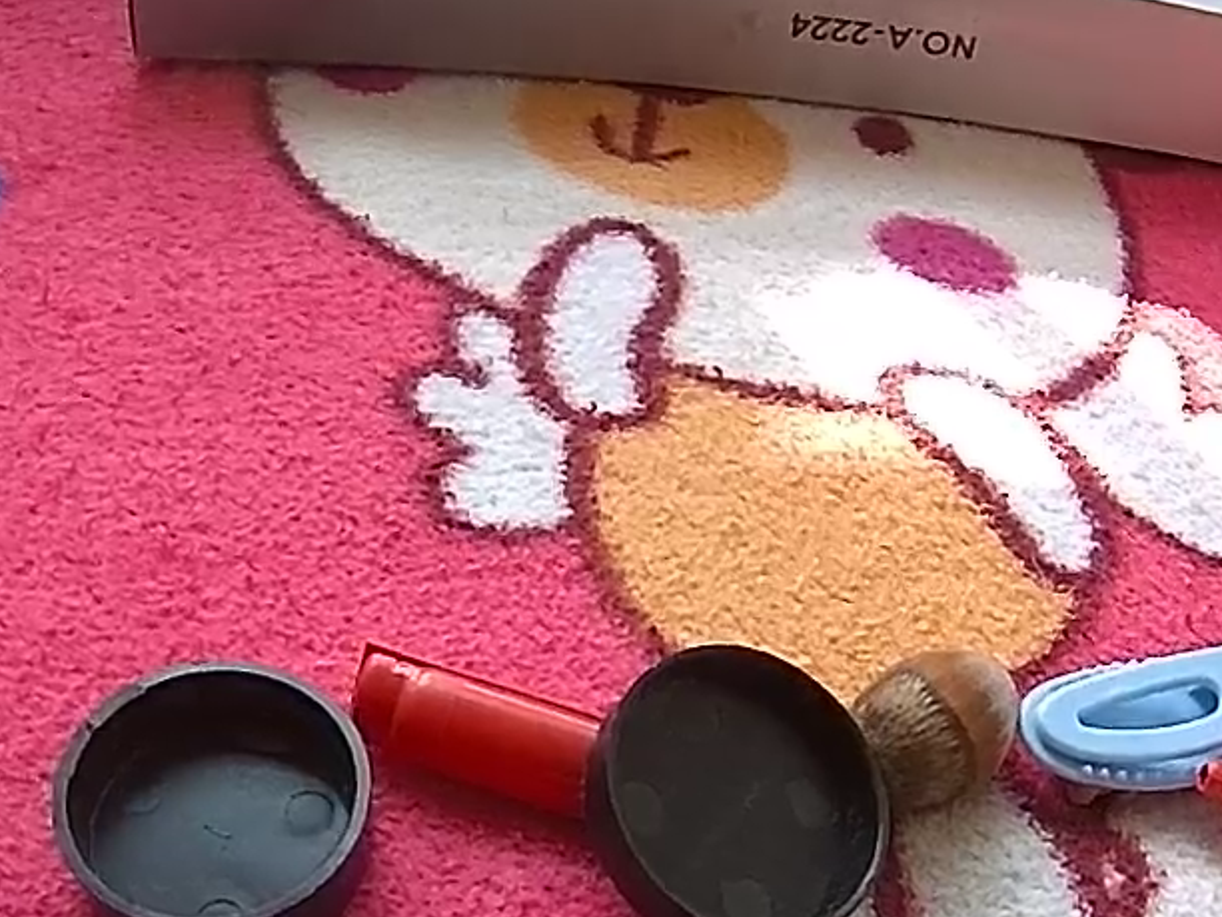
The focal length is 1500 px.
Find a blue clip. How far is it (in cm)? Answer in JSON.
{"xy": [1163, 714], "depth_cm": 16.5}
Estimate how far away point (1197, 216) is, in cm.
26.4
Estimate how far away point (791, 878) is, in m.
0.153
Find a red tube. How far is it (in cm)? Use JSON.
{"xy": [468, 730], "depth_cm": 16.4}
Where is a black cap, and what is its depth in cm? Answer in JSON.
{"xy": [214, 814], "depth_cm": 15.9}
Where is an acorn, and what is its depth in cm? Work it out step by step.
Position in the image: (937, 724)
Edge pixels: (914, 656), (977, 792)
Apparent span = sqrt((977 - 914)^2 + (792 - 656)^2) = 150 px
True span ≈ 1.7 cm
Depth = focal length * true span / apparent span = 1500 * 1.7 / 150 = 17.0 cm
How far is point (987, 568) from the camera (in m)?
0.195
